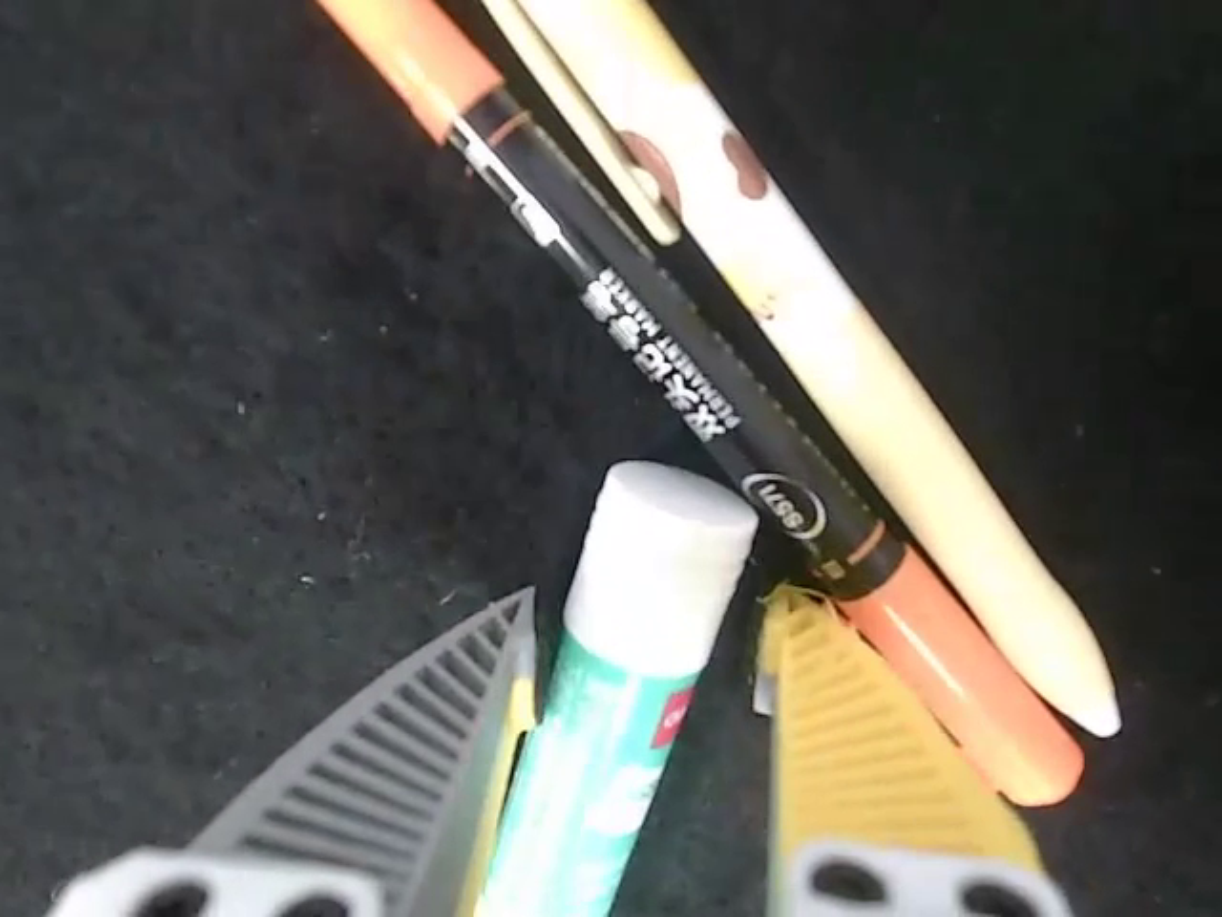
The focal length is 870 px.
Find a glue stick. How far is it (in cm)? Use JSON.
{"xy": [669, 535], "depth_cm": 11.0}
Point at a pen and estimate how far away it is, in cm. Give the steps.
Pixel: (875, 577)
Edges: (676, 412), (736, 359)
Apparent size = sqrt((736 - 676)^2 + (412 - 359)^2) = 80 px
Actual size ≈ 1.0 cm
Distance from the camera = focal length * actual size / apparent size = 870 * 1.0 / 80 = 10.9 cm
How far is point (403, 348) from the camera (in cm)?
12.3
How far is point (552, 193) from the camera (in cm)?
10.8
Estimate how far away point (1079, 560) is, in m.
0.124
